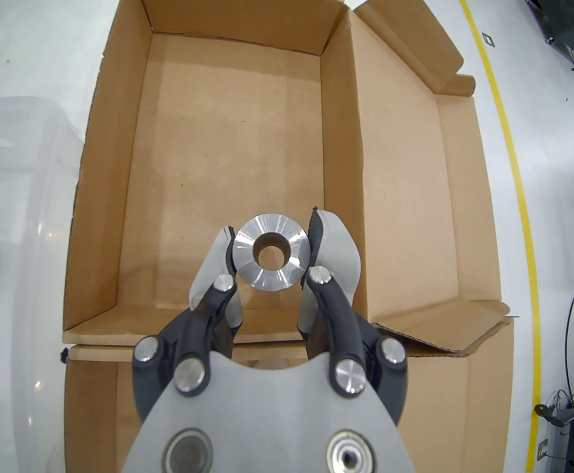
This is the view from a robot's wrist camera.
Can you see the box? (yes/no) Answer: yes
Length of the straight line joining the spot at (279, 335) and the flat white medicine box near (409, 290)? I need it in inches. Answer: not in view
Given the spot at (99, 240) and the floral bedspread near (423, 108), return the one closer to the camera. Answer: can't see any floral bedspread
